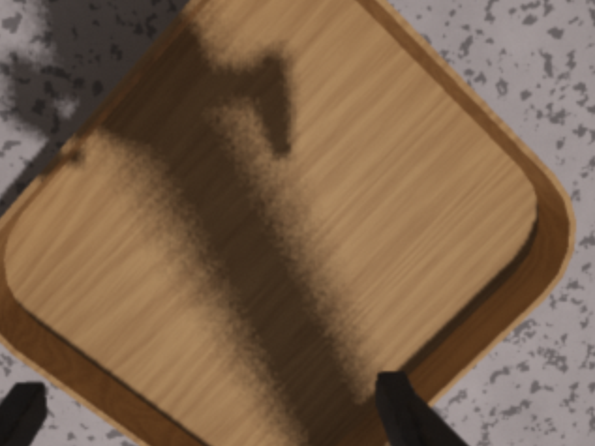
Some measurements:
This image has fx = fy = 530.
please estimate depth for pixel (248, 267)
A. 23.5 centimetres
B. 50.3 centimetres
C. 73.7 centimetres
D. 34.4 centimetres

A

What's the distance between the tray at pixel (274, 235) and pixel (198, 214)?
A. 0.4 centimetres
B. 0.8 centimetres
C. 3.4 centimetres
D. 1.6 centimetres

C

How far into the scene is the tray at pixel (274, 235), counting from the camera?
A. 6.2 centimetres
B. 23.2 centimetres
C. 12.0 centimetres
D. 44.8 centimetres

B

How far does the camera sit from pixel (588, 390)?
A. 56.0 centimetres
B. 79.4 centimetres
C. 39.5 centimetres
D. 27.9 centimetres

D

